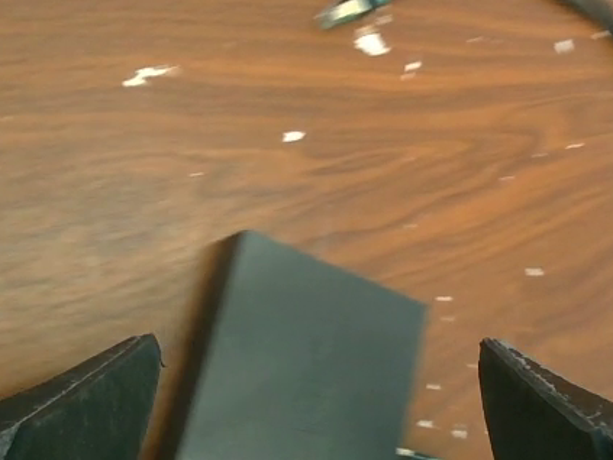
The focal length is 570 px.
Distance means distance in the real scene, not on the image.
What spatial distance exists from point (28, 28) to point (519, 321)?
11.41 inches

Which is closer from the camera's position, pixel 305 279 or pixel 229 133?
pixel 305 279

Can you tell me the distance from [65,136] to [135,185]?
3.1 cm

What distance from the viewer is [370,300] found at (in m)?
0.249

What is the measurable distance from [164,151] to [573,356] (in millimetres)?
283

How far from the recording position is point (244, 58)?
0.267 m

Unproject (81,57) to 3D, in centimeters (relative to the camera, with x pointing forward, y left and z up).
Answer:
(23.1, 8.7, 6.7)

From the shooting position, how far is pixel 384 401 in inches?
9.58

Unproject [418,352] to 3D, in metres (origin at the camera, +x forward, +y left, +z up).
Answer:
(0.257, -0.052, -0.057)

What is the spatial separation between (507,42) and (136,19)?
0.244m

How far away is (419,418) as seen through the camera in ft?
0.924

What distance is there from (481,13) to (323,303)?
238 millimetres

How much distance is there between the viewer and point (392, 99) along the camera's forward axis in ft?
1.018

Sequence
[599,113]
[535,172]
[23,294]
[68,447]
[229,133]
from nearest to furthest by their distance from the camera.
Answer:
[68,447] < [23,294] < [229,133] < [535,172] < [599,113]

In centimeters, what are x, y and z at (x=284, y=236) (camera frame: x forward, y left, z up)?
(26.1, 0.9, -0.3)

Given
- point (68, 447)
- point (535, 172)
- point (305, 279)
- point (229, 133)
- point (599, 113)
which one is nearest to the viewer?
point (68, 447)

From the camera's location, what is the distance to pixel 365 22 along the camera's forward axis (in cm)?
31.0

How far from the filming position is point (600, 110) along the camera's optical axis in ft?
1.375

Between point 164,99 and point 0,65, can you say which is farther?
point 164,99

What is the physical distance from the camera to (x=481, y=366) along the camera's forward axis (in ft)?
0.460

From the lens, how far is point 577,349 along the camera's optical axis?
1.169 feet

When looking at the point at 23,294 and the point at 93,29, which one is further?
the point at 93,29

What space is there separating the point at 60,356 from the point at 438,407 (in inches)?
7.26
